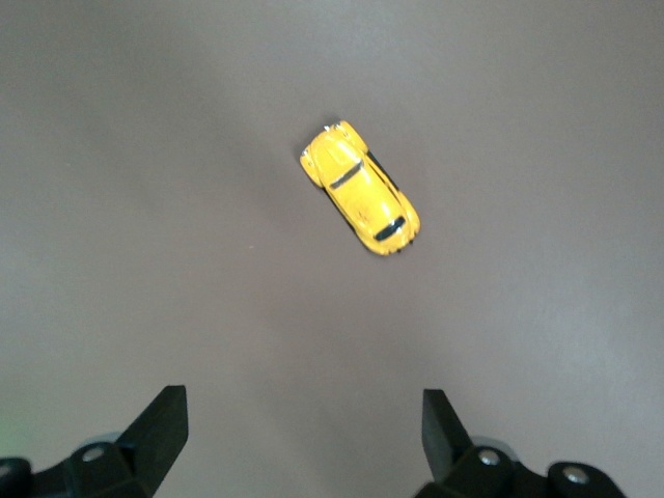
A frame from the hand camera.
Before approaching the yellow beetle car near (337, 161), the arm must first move 0.014 m to the right and 0.108 m up.
